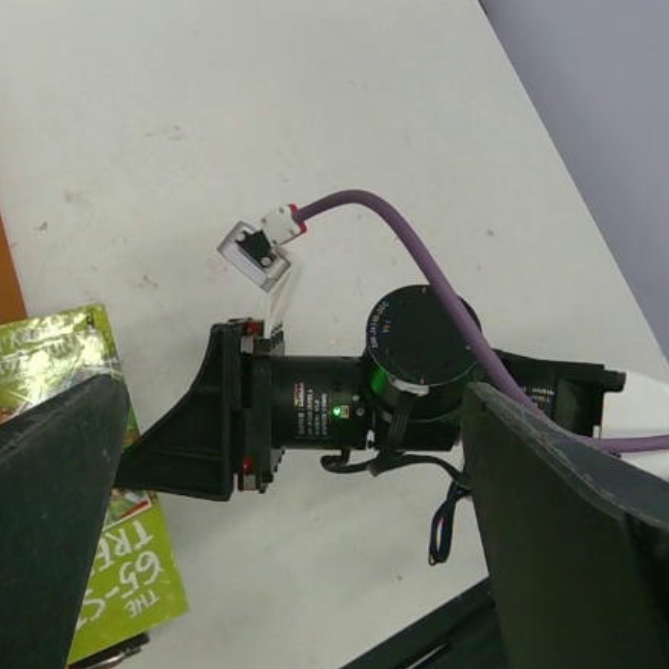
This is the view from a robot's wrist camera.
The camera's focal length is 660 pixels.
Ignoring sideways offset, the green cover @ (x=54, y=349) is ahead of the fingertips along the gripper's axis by 15.7 centimeters.
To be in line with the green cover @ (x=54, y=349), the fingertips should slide 15.5 centimeters left.
